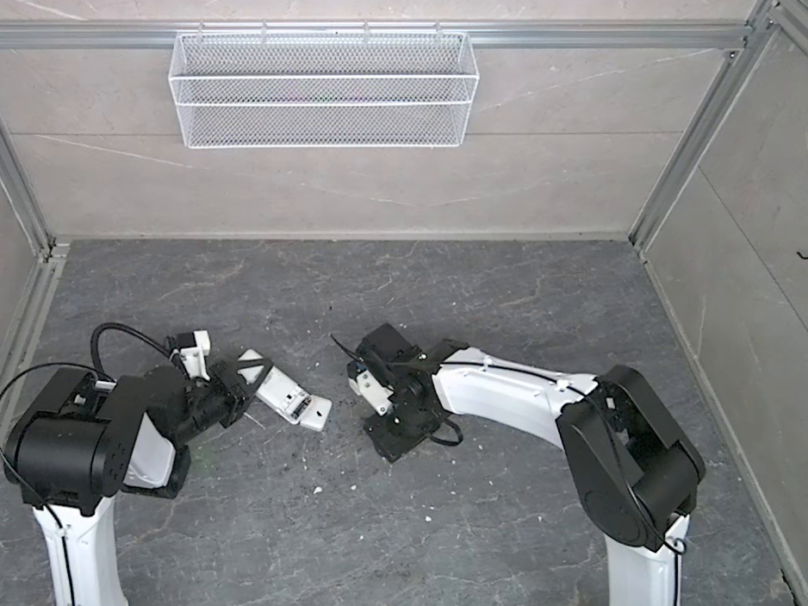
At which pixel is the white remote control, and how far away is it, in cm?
(280, 390), 94.1 cm
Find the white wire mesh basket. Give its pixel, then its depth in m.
(226, 97), 0.900 m
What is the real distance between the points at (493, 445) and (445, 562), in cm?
19.7
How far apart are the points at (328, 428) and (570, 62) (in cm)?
69.0
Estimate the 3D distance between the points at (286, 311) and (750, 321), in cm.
75.6
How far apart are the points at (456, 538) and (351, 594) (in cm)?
16.5
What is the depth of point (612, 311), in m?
1.129
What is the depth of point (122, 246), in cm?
122.9
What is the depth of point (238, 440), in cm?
96.1
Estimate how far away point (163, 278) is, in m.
1.170
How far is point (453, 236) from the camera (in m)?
1.250
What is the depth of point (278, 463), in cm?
93.7
